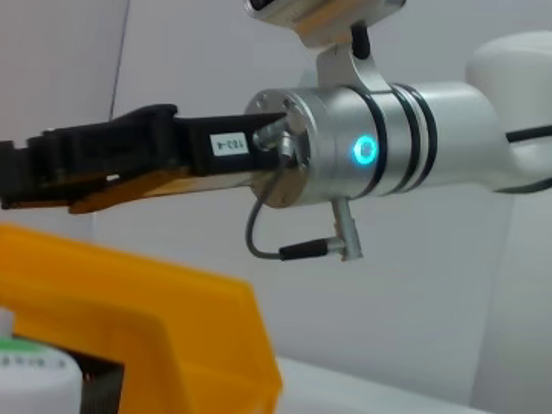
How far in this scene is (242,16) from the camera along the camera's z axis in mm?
939

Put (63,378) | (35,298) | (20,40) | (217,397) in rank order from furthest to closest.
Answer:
(20,40)
(217,397)
(35,298)
(63,378)

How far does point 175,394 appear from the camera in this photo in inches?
18.35

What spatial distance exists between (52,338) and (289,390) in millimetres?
346

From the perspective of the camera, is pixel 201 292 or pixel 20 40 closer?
pixel 201 292

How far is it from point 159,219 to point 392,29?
0.306m

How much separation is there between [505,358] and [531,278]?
0.256m

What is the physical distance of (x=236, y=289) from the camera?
600 millimetres

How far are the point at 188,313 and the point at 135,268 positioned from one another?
4.7 cm

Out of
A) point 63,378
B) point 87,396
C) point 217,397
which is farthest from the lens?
point 217,397

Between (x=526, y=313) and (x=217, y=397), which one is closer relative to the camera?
(x=217, y=397)

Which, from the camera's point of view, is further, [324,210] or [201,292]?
[324,210]

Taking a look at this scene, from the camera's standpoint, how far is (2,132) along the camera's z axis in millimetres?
794

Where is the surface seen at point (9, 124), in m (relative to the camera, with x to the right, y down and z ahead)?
(-0.226, -0.070, 0.803)

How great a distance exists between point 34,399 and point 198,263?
2.668 feet

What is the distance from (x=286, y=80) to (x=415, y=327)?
0.907ft

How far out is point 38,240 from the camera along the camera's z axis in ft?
2.077

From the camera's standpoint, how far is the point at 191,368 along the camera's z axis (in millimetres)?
604

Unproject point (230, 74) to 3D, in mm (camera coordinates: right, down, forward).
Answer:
(-46, -134, 948)

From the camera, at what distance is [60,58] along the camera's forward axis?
86.3cm

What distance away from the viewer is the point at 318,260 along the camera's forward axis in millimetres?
931

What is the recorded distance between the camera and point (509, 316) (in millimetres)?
2766

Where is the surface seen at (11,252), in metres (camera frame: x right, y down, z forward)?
(-0.179, 0.031, 0.637)
